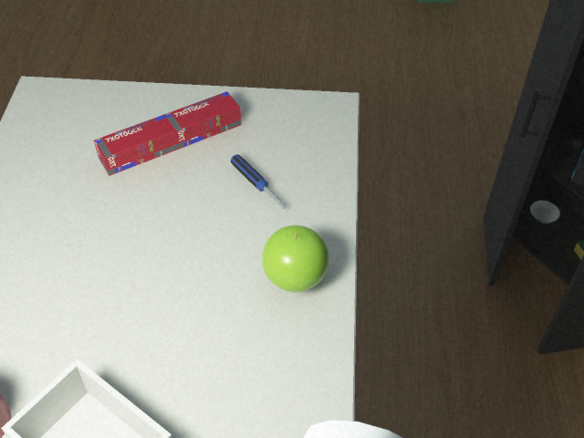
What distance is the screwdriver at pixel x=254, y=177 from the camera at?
1048 mm.
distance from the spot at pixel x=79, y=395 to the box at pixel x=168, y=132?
398 mm.
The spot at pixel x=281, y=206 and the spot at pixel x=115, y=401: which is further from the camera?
The spot at pixel x=281, y=206.
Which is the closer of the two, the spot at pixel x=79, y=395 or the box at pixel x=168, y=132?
The spot at pixel x=79, y=395.
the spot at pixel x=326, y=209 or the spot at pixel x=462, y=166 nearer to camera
The spot at pixel x=326, y=209.
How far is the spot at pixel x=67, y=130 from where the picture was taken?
1129 mm.
